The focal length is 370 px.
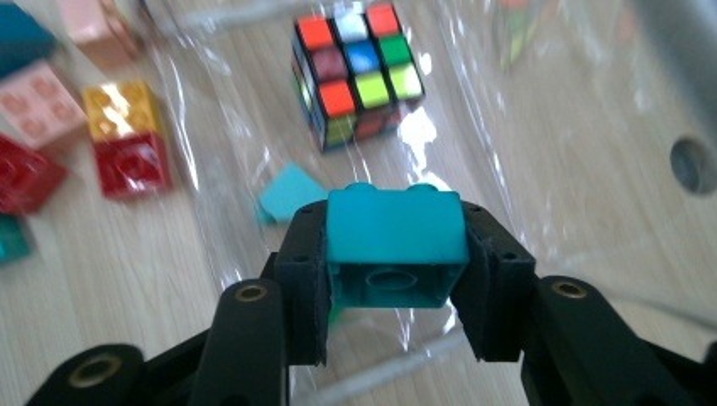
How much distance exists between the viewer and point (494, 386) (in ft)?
0.756

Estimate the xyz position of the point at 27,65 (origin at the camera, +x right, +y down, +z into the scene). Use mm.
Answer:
(-186, -78, 206)

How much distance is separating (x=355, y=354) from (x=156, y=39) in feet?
0.751

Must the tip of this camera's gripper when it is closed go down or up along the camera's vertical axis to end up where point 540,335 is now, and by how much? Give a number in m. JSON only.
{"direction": "down", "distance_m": 0.017}

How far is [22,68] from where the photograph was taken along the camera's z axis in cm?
20.5

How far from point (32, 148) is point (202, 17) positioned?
0.122 metres

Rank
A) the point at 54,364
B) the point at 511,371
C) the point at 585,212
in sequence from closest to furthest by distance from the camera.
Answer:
the point at 54,364 < the point at 511,371 < the point at 585,212

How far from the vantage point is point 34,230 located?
20.0 centimetres

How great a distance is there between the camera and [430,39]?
0.264m

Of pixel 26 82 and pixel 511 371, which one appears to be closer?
pixel 26 82

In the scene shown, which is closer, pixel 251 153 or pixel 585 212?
pixel 251 153

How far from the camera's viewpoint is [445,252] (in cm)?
8.4

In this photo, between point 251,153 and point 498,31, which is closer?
point 251,153

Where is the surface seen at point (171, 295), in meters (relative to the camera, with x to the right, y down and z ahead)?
(-0.106, 0.052, 0.207)

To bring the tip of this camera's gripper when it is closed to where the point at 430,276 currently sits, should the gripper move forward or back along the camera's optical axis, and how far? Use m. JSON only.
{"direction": "back", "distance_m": 0.018}

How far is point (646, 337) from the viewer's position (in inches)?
10.06

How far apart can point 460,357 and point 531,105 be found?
185 mm

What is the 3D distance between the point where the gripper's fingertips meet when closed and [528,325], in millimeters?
50

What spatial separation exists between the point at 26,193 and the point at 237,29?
0.151 metres

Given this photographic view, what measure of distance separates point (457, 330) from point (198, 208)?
0.174 m

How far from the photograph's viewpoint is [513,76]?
272mm

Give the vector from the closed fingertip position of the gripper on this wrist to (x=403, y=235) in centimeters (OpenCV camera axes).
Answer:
(0.2, 0.1, -2.5)

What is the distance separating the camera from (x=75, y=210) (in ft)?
0.674

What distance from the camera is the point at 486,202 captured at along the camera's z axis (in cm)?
25.1

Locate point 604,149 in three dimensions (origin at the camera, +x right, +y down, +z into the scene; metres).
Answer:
(0.186, -0.040, 0.277)

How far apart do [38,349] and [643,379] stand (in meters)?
0.256

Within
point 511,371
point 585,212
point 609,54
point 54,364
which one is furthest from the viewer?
point 609,54
